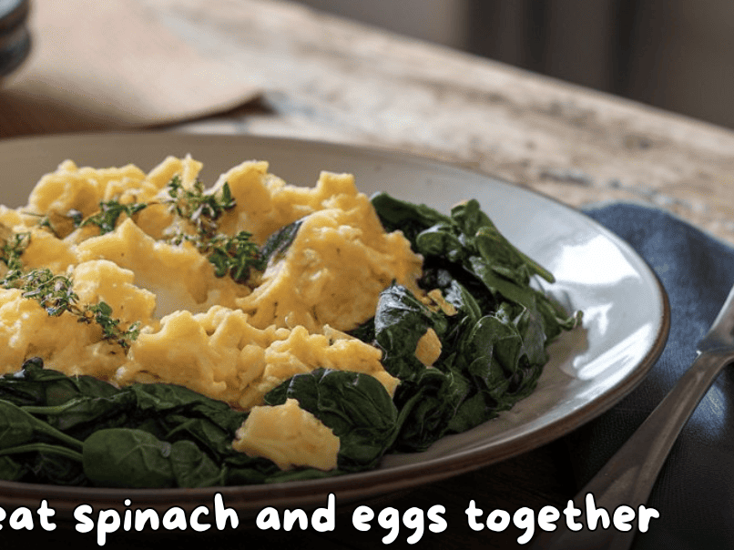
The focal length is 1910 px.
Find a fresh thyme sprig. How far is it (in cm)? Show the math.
Location: (109, 214)
Endpoints: (74, 225), (148, 205)
Apparent span = sqrt((148 - 74)**2 + (225 - 205)**2) = 77 px
Physical span ~ 2.1 cm
Depth = focal length * physical span / apparent span = 1910 * 2.1 / 77 = 52.1 cm
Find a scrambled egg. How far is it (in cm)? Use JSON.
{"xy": [154, 288], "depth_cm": 50.4}
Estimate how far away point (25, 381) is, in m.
0.459
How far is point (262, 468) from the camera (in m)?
0.444
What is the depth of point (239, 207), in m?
0.530
